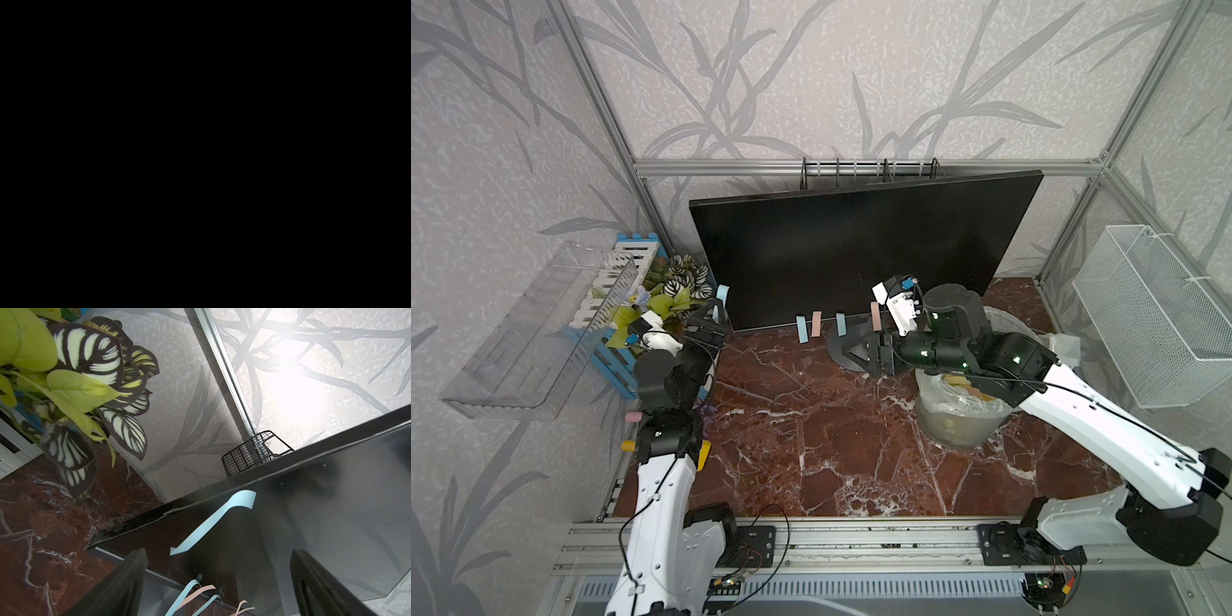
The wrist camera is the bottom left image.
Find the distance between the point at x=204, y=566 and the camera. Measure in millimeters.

That's 231mm.

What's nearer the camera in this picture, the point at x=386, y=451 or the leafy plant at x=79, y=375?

The point at x=386, y=451, by the look of it.

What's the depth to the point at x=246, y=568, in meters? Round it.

It's 0.25m away.

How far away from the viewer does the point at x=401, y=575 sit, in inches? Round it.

Roughly 12in from the viewpoint.

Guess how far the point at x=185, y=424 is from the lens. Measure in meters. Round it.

0.54m from the camera.

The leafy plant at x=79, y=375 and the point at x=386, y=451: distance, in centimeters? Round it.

I get 24cm.

